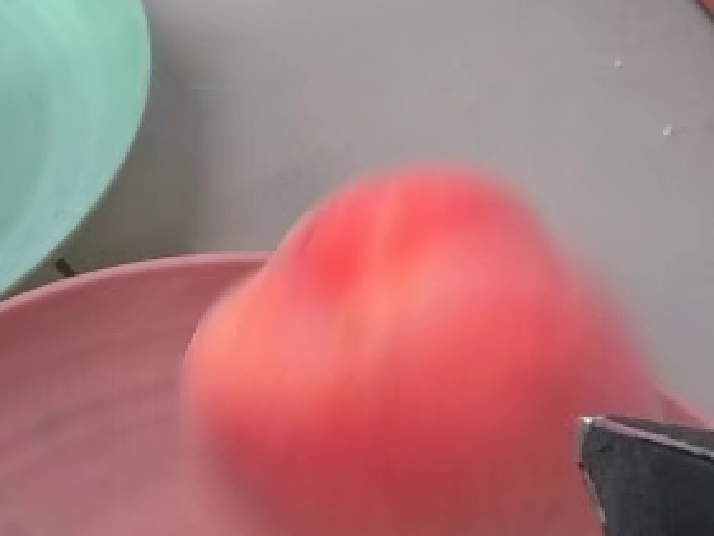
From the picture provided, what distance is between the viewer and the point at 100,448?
0.178 metres

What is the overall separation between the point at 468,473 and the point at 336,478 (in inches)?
0.78

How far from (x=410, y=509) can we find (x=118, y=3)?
0.503ft

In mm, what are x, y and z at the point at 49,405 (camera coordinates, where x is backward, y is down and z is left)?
(-178, 25, 56)

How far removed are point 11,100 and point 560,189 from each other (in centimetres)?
14.1

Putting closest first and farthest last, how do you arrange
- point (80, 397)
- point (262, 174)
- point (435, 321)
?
1. point (435, 321)
2. point (80, 397)
3. point (262, 174)

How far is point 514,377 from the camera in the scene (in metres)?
0.146

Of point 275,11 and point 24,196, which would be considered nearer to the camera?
point 24,196

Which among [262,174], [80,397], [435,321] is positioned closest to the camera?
[435,321]

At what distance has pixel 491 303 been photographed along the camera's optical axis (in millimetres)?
145

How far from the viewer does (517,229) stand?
0.159 meters

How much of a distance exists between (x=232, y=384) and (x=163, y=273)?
0.125 ft

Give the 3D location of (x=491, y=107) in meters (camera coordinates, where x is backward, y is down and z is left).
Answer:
(-0.287, -0.043, -0.036)

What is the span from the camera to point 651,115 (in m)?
0.301

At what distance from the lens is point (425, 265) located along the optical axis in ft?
0.486

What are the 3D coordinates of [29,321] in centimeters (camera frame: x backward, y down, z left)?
(-17.7, 1.0, 6.0)

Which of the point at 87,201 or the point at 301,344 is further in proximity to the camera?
the point at 87,201

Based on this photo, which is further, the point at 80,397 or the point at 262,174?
the point at 262,174

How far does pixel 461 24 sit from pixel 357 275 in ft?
0.579

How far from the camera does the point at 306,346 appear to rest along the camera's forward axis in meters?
0.153

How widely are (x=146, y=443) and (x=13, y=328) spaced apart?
3.2 centimetres

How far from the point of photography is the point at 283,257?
173 millimetres

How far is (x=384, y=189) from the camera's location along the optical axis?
16.3 centimetres
